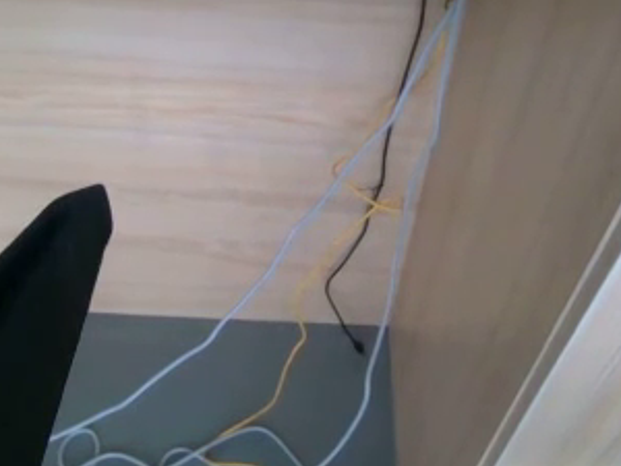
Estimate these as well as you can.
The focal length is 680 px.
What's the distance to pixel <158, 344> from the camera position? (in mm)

That's 1214 millimeters.

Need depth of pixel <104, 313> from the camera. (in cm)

Its depth is about 126.1 centimeters.

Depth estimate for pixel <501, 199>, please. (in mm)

Roughly 628 millimeters.

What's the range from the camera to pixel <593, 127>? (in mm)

I'd say 442 millimeters.

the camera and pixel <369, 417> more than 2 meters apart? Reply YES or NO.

NO

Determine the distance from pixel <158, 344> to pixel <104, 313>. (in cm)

Somewhere around 12.7 centimeters.

